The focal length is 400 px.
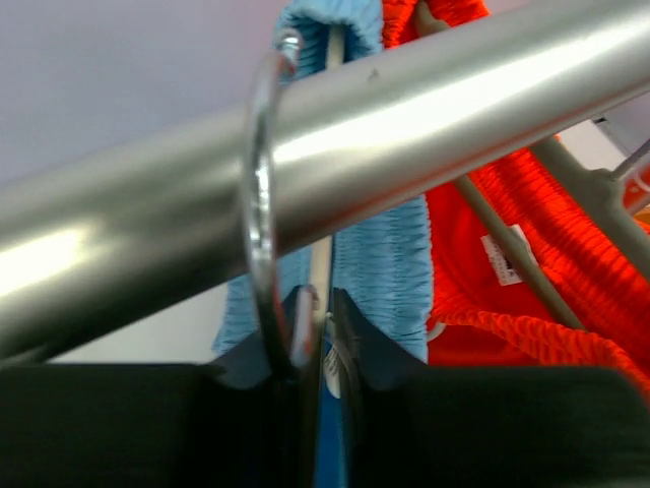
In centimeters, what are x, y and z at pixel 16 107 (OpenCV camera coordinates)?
(-27.6, -12.5, 34.9)

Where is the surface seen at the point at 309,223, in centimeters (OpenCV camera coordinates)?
(-0.4, -0.5, 8.6)

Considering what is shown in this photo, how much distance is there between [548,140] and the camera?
164mm

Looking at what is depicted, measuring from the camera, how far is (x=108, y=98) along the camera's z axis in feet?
1.23

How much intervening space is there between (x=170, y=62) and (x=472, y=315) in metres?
0.34

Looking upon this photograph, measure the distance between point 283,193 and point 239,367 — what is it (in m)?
0.04

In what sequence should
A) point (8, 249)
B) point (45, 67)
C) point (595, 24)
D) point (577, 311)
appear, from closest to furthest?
1. point (8, 249)
2. point (595, 24)
3. point (577, 311)
4. point (45, 67)

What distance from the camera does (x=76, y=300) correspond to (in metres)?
0.07

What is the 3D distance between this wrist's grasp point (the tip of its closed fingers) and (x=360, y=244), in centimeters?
2.8

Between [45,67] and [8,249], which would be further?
[45,67]

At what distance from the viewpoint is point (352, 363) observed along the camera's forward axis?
80 millimetres

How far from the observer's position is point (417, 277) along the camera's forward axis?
0.16 m

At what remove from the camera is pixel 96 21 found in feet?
1.04

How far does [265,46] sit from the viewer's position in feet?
1.28

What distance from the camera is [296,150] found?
8.1 cm

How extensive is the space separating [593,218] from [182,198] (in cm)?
15.2

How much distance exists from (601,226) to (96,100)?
1.358 ft

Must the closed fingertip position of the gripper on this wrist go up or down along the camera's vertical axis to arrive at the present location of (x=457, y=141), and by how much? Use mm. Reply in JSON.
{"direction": "up", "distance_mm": 43}

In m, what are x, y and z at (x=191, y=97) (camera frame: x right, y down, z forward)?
(-0.140, -0.156, 0.409)

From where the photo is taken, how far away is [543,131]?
9.9 centimetres

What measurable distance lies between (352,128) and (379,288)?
0.09 m

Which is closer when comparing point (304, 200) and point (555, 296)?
point (304, 200)

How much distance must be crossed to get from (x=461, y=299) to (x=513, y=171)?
8.0 cm

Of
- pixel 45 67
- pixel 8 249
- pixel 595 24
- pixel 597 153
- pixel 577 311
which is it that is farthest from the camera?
pixel 597 153

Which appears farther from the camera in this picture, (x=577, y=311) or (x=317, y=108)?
(x=577, y=311)

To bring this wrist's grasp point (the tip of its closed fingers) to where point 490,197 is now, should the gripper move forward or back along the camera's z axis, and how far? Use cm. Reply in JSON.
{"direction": "forward", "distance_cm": 7.4}

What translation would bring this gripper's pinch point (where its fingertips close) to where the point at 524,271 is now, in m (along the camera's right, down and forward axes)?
(0.104, -0.007, 0.053)
